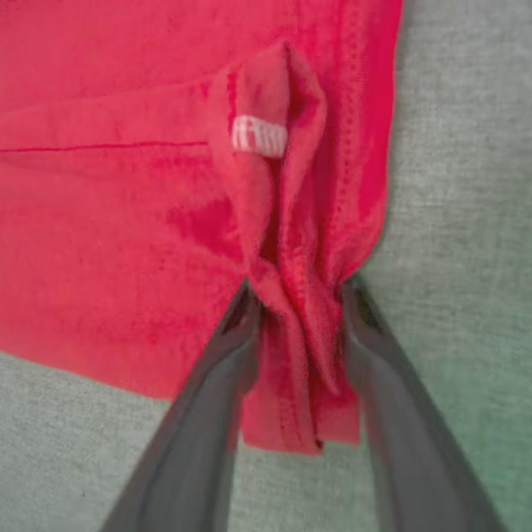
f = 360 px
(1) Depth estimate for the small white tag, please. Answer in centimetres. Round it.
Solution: 8
